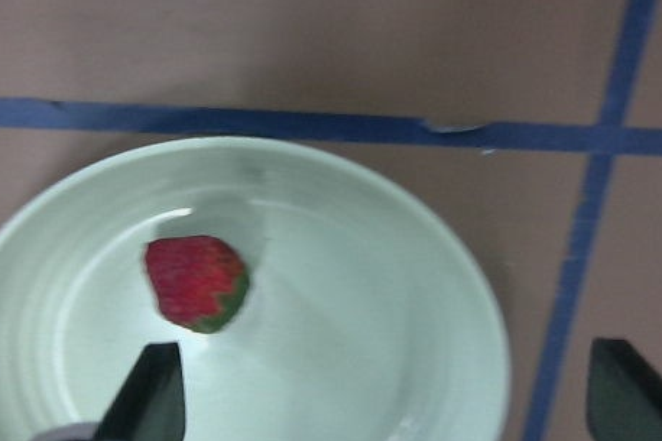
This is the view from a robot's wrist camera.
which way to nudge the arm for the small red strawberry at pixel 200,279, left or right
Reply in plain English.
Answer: To center on the small red strawberry at pixel 200,279, the arm must translate left.
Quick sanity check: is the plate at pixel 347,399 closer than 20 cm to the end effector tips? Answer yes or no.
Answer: Yes.
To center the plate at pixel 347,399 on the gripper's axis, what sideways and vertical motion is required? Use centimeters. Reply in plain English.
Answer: The sideways and vertical offset from the gripper's axis to the plate at pixel 347,399 is 0.9 cm to the left and 5.9 cm down.
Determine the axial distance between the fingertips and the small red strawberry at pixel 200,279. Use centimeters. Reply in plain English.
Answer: The small red strawberry at pixel 200,279 lies ahead of the gripper tips, along the gripper axis, by 6.7 cm.
